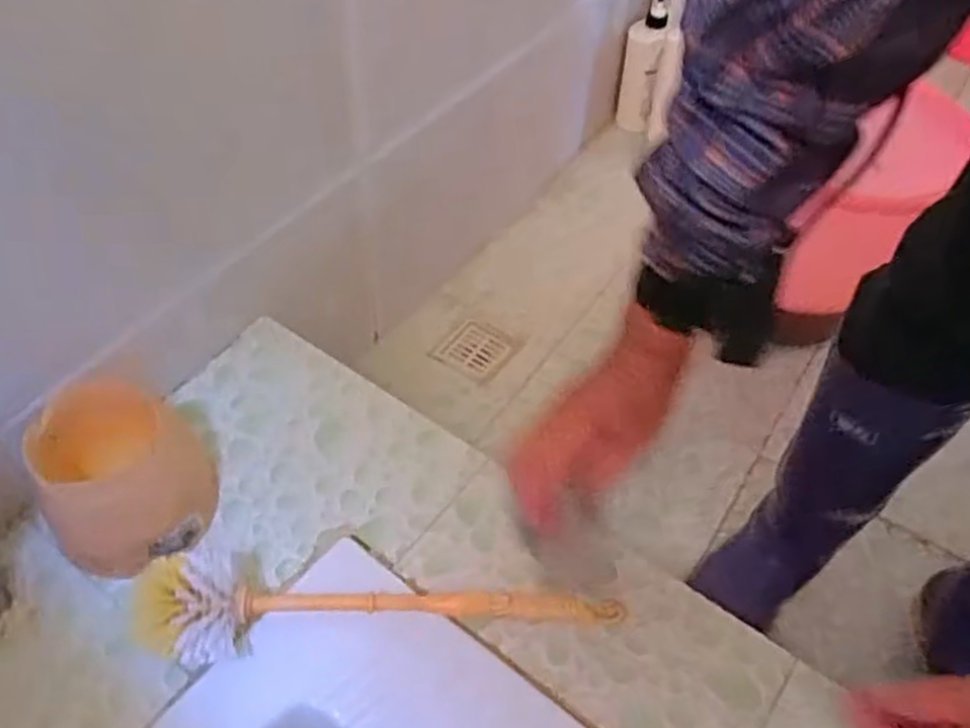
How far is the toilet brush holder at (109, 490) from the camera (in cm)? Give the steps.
Edges: (120, 380), (120, 579)
Physical size ≈ 16.1 cm
Size in pixels = 579 − 380 = 199 px
Focal length ≈ 750 px
Distance = focal length × physical size / size in pixels = 750 × 16.1 / 199 = 60.7 cm
